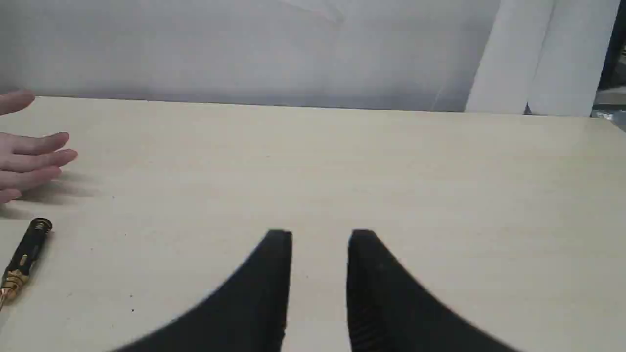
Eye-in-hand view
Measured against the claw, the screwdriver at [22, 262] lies left.
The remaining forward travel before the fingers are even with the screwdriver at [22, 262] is 18.8 centimetres.
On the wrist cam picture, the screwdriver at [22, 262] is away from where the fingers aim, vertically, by 12.8 centimetres down.
